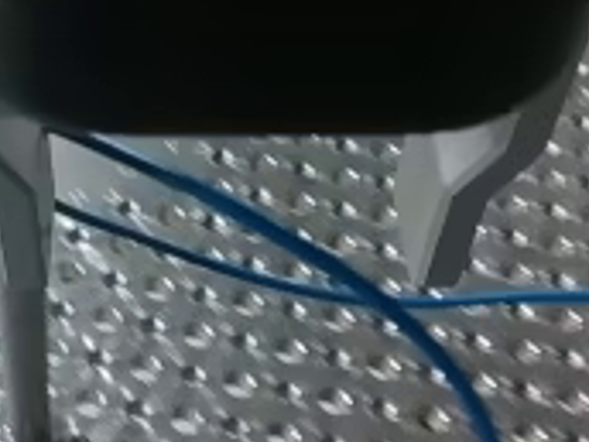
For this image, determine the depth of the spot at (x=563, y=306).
346 millimetres

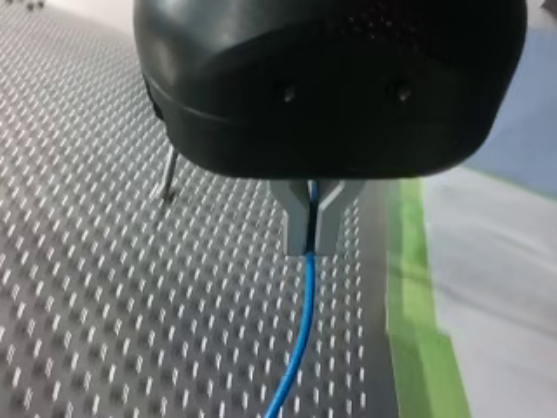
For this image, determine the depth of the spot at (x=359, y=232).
488 millimetres

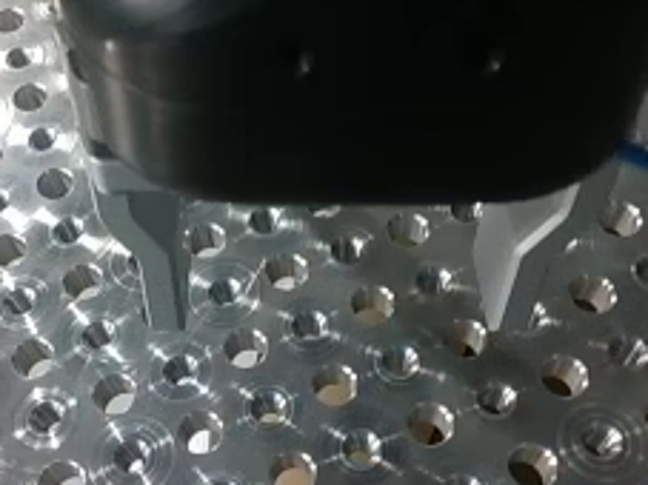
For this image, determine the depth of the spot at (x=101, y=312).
184 millimetres

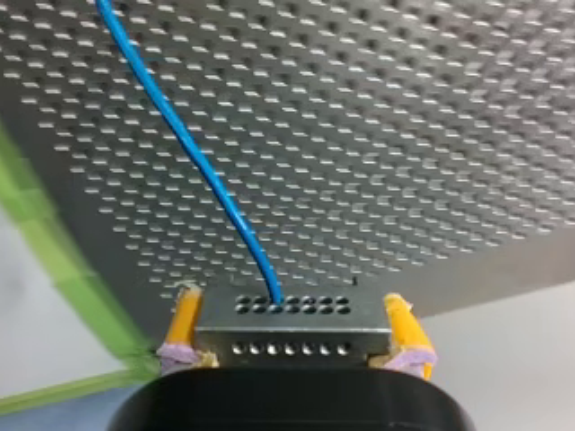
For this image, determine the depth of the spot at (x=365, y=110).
379 millimetres

